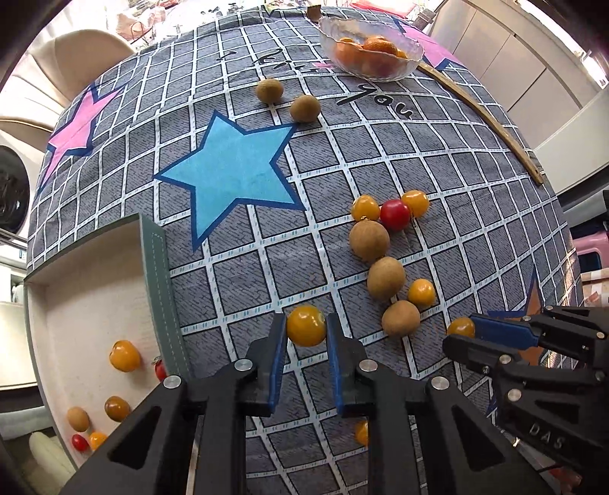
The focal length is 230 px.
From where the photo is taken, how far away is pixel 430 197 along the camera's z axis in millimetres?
176

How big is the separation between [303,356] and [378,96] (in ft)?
0.837

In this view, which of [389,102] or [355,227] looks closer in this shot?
[355,227]

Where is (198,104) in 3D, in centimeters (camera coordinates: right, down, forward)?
(-11.1, -15.8, 18.3)

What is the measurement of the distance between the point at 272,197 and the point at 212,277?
0.239ft

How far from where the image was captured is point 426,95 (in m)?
0.205

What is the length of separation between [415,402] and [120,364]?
0.179 meters

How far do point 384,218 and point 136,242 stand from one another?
0.192m

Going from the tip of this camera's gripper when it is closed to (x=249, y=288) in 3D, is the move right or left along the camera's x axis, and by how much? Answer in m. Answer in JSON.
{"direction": "left", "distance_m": 0.039}

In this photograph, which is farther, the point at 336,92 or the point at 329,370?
the point at 336,92

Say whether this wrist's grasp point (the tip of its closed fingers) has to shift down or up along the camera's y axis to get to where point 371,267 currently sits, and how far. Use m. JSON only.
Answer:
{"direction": "up", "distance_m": 0.030}

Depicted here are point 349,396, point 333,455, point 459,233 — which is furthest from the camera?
point 459,233

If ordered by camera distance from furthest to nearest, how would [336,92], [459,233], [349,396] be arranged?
1. [336,92]
2. [459,233]
3. [349,396]

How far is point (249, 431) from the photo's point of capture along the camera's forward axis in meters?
0.133

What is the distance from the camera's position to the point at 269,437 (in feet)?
0.437

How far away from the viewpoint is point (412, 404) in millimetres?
64

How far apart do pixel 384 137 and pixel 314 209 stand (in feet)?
0.334

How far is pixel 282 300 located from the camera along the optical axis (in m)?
0.155

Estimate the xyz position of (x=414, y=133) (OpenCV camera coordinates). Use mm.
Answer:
(107, -125, 190)

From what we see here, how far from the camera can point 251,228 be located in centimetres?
16.4

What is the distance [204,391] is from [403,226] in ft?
0.505

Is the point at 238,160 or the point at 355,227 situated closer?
the point at 355,227

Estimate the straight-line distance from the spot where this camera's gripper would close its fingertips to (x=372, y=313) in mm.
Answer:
53

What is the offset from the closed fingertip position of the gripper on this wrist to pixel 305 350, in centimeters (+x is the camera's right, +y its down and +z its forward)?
(0.0, 2.6, 1.9)

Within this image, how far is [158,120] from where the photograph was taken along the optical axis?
6.95 inches

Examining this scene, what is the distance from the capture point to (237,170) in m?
0.174

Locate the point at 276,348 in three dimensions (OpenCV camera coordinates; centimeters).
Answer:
(-1.2, 3.7, 9.1)
